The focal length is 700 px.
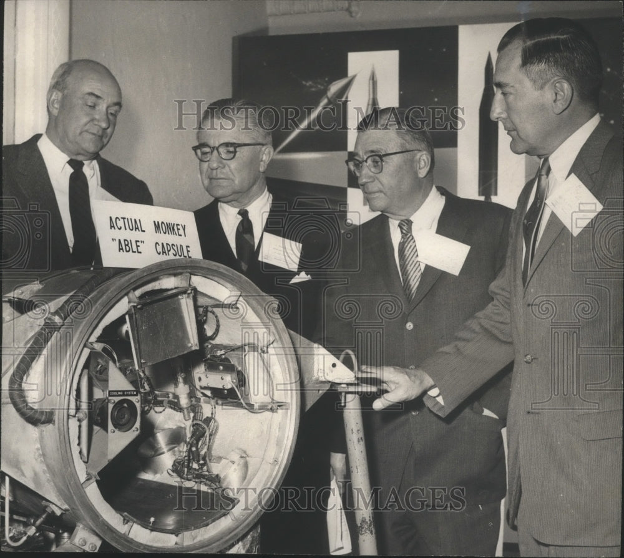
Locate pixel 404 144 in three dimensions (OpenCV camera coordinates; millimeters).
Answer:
(280, -407, 2098)

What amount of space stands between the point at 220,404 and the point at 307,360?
29 centimetres

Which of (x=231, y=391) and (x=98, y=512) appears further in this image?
(x=231, y=391)

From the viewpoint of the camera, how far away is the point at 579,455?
1.90 metres

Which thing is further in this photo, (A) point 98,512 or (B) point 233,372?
(B) point 233,372

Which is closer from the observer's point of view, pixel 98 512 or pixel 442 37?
pixel 98 512

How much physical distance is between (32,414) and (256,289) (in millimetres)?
641

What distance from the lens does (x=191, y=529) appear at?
1801mm

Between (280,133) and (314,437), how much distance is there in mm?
943

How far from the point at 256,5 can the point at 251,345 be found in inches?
43.0

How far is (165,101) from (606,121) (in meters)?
1.33

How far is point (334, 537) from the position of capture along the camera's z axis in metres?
2.17

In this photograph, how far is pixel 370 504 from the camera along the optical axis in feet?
6.75

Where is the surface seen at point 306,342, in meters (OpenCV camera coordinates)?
(-0.02, 0.19, 2.07)

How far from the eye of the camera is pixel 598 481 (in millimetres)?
1903

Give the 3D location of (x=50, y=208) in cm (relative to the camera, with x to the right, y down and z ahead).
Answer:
(-80, -22, 214)

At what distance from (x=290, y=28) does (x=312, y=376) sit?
1.09 meters

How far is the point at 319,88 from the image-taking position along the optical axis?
7.04ft

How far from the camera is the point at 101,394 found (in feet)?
6.28

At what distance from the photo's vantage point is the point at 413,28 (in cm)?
214

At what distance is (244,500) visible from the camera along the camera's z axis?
1931 millimetres
